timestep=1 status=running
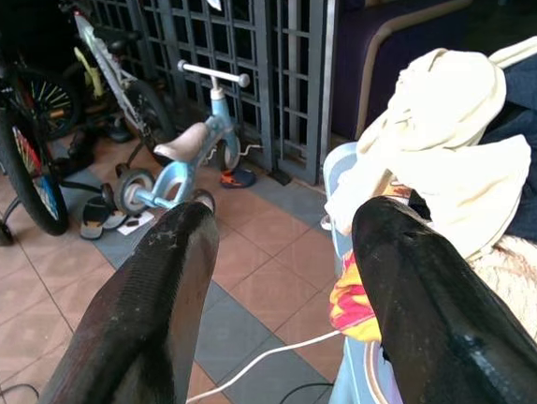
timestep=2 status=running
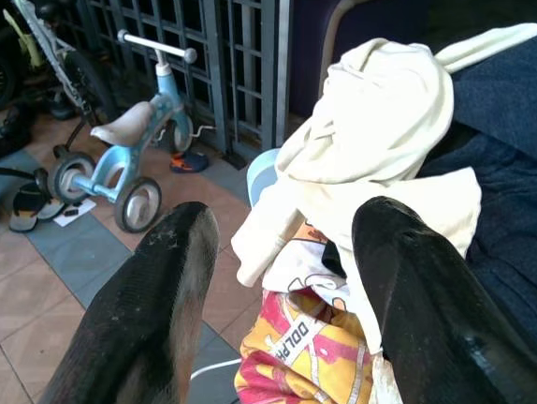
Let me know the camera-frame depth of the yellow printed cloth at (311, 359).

24.5 centimetres, roughly.

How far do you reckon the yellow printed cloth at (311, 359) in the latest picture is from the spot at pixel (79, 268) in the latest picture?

Approximately 100.0 centimetres.

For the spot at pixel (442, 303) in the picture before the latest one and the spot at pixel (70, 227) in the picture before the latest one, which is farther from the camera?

the spot at pixel (70, 227) in the picture before the latest one

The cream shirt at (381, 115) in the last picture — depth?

I'd say 24.3 centimetres.

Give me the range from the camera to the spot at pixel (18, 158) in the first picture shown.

Somewhere near 108.3 centimetres.

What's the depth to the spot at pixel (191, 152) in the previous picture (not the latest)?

Roughly 125.8 centimetres from the viewpoint.

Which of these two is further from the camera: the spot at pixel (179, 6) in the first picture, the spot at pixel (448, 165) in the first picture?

I'd go with the spot at pixel (179, 6) in the first picture.

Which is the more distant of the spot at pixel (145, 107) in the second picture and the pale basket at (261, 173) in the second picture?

The more distant is the spot at pixel (145, 107) in the second picture.

